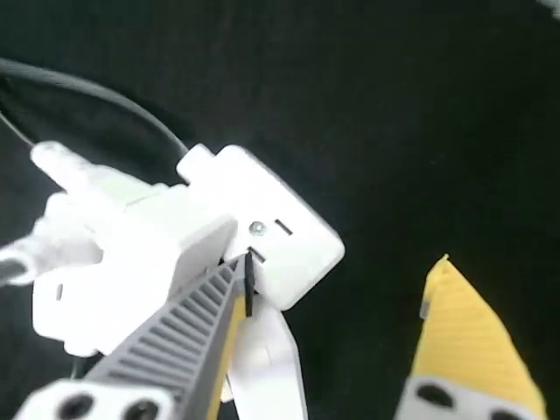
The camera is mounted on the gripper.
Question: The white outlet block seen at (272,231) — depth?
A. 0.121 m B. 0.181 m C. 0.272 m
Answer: A.

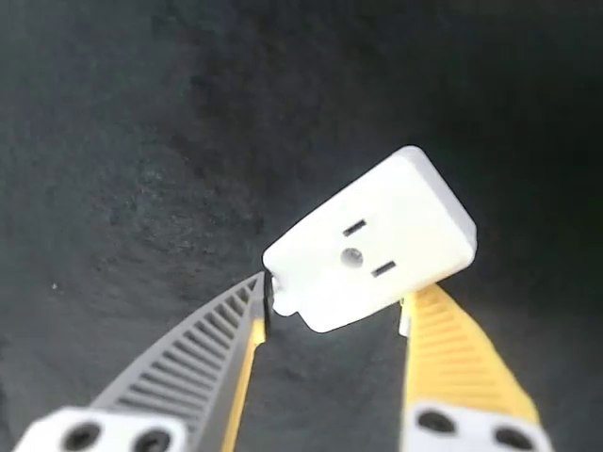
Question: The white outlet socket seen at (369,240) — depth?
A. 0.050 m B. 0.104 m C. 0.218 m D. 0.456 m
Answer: B.

